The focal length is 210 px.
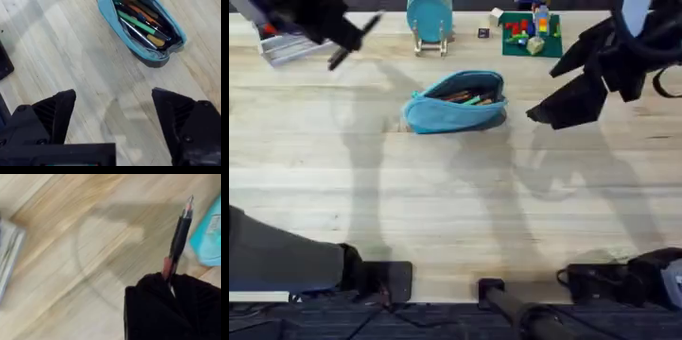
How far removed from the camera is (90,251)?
396 mm

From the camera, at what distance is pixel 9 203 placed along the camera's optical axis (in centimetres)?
41.3

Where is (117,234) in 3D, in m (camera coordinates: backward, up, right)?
(-0.385, 0.041, 0.014)

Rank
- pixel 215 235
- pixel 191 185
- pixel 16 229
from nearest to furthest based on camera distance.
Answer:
pixel 215 235 < pixel 191 185 < pixel 16 229

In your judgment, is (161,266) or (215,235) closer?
(215,235)

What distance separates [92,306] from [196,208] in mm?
267

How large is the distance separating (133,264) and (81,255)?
10.1cm

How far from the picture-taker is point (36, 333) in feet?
1.411

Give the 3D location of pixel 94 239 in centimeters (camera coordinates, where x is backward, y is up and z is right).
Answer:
(-39.3, 3.2, -2.9)

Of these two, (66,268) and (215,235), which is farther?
(66,268)

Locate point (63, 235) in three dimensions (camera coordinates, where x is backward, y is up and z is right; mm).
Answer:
(-402, 40, -90)

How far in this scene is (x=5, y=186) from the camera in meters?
0.410

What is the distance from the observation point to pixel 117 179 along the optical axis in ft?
1.232

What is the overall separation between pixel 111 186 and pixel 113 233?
0.084m

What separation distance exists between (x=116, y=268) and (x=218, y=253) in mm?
178

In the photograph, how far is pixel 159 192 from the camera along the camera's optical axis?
366 mm

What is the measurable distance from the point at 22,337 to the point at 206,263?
15.31 inches

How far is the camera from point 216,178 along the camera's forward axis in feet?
1.145

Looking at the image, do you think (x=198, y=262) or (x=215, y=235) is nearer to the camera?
(x=215, y=235)

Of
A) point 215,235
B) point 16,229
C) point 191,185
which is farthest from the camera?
point 16,229

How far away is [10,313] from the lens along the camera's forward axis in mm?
435

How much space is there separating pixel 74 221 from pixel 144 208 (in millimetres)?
132

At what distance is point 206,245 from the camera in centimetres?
32.1
